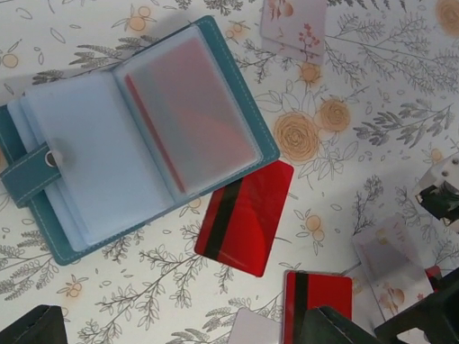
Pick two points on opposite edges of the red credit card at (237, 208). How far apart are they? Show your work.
True size ≈ 5.3 cm
Edge pixels: (210, 200), (278, 221)
Apparent size = √((278 − 210)² + (221 − 200)²) = 71 px
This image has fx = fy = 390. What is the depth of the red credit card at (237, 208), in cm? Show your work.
Distance from the camera = focal length × true size ÷ apparent size = 390 × 5.3 ÷ 71 = 29.1 cm
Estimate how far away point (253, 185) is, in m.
0.28
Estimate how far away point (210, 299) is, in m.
0.26
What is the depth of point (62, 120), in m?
0.22
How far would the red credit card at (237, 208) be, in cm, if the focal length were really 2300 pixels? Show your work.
Distance from the camera = focal length × true size ÷ apparent size = 2300 × 5.3 ÷ 71 = 171.7 cm
